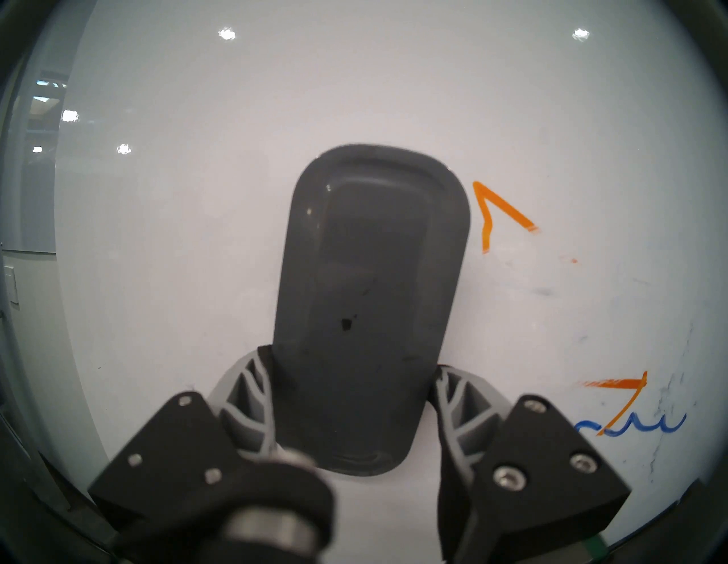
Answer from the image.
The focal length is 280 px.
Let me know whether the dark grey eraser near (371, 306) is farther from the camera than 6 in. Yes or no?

no

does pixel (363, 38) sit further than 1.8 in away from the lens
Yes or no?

yes

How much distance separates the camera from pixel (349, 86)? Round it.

4 in

